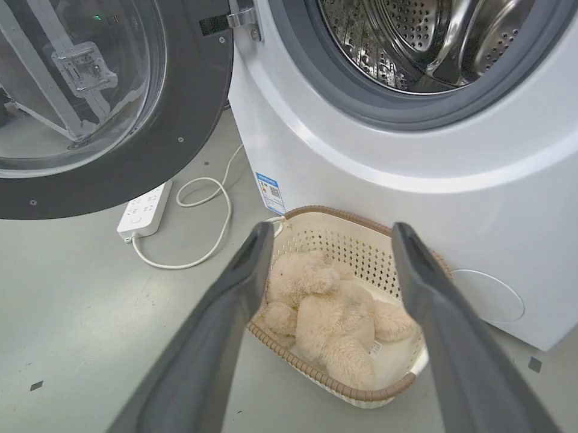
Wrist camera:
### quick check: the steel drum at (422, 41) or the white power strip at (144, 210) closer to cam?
The steel drum

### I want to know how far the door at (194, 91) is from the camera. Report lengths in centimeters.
42.3 cm

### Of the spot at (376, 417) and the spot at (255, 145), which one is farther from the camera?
The spot at (255, 145)

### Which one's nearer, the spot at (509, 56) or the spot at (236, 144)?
The spot at (509, 56)

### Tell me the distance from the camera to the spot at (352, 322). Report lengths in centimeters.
40.7 cm

